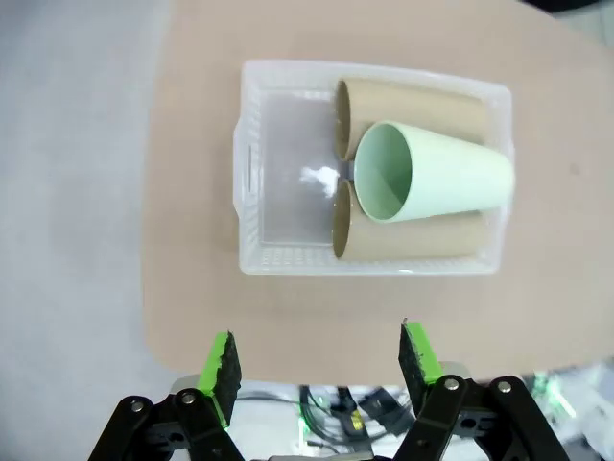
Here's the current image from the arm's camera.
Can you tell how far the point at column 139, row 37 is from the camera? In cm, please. Its depth is about 82.4cm.
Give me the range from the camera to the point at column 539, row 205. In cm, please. Depth: 42.6cm.
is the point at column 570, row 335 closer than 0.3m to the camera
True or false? False
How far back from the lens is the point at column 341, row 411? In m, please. The depth is 0.624m.
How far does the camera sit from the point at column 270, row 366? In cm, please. Somewhere near 45.7cm.
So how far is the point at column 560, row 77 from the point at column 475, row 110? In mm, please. I'd say 229mm.
